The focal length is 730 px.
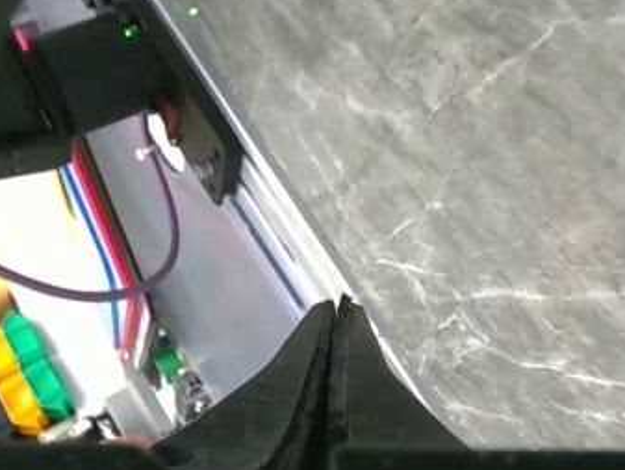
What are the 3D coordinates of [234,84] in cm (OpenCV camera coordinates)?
(-4.0, -7.7, 37.8)

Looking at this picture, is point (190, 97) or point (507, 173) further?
point (190, 97)

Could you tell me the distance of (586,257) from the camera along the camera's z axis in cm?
20.6

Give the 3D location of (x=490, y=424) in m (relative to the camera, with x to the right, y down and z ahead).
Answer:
(0.074, 0.079, 0.299)

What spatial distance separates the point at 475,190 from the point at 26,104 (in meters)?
0.263

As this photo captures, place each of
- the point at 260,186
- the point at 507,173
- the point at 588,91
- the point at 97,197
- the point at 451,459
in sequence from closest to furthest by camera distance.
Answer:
the point at 451,459
the point at 588,91
the point at 507,173
the point at 260,186
the point at 97,197

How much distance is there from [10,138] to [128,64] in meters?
0.080

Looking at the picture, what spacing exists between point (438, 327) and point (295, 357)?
19.6 cm

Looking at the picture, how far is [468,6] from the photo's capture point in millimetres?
203

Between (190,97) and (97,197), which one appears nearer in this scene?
(190,97)

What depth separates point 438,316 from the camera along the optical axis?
297mm

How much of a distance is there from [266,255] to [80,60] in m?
0.153

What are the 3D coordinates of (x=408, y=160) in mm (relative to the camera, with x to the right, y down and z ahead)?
(36, -27, 265)

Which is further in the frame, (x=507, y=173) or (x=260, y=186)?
(x=260, y=186)

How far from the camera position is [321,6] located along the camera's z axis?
0.270 m

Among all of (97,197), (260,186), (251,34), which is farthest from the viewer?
(97,197)

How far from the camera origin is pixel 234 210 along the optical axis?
18.17 inches

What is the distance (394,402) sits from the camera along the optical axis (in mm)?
92

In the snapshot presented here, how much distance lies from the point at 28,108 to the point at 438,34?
257 mm

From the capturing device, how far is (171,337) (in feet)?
2.874

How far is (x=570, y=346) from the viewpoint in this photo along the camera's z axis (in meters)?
0.230

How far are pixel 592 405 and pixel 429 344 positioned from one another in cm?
9.3

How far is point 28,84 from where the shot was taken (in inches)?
15.56
